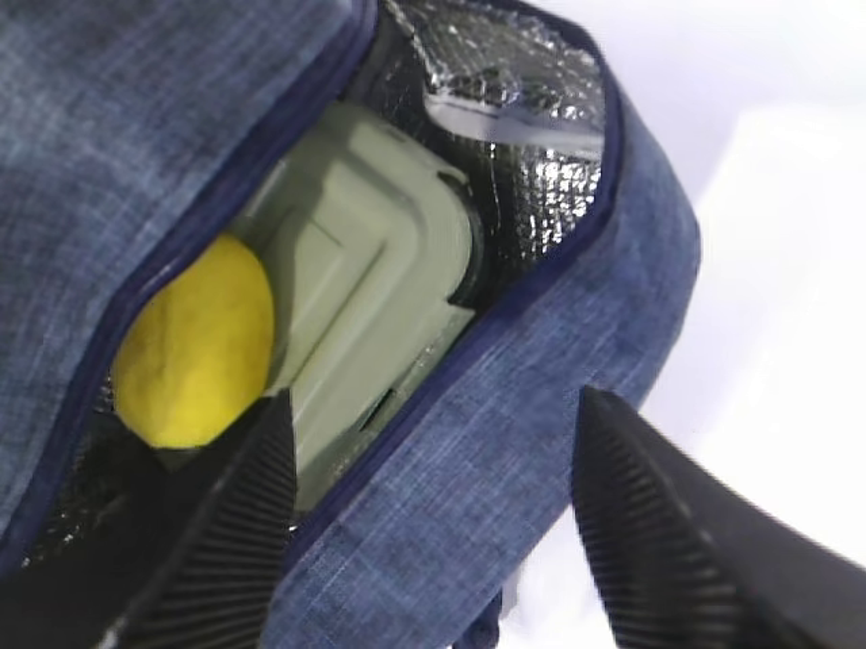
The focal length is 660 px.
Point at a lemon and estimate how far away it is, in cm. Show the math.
Pixel: (196, 344)
Edge pixels: (127, 425), (268, 284)
Size in the image = sqrt((268 - 127)**2 + (425 - 284)**2) = 199 px
True size ~ 6.0 cm
Depth = focal length * true size / size in the image = 660 * 6.0 / 199 = 19.9 cm
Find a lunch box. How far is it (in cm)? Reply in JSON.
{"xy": [364, 284], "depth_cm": 21.0}
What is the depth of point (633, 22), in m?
0.247
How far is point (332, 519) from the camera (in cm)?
17.5
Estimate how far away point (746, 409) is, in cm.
22.2
